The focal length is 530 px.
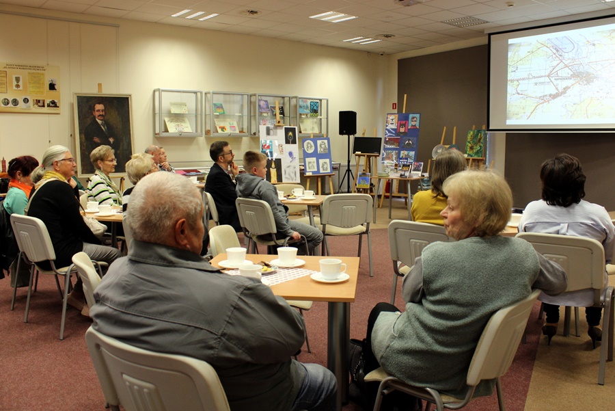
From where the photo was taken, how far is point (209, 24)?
876cm

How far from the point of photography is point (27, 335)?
3.76m

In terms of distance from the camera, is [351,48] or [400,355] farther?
[351,48]

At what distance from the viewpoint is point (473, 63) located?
10125mm

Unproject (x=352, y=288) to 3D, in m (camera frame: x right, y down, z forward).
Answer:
(0.19, 0.36, 2.26)

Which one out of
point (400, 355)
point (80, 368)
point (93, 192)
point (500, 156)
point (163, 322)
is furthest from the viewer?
point (500, 156)

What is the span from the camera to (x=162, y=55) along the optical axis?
28.6 ft

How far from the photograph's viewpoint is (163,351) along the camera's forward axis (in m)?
1.37

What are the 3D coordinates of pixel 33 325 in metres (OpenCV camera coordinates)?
(-2.04, 0.90, 3.94)

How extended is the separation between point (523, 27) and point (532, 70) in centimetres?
76

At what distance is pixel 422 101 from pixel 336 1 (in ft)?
14.3

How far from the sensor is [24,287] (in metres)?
4.96

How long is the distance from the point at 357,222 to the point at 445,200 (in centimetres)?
158

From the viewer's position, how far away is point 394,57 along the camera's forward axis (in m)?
11.8

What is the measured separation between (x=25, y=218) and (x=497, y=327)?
10.5 ft

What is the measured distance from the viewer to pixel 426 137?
11195 mm

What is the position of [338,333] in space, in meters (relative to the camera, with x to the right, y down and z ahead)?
(0.15, 0.61, 2.51)

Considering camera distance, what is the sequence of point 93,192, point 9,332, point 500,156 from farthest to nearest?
point 500,156
point 93,192
point 9,332

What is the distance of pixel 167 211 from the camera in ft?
4.92

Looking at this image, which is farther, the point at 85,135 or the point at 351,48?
the point at 351,48

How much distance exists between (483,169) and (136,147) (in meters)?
7.37

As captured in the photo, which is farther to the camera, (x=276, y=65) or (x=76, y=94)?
(x=276, y=65)

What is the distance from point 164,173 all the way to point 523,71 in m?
8.50
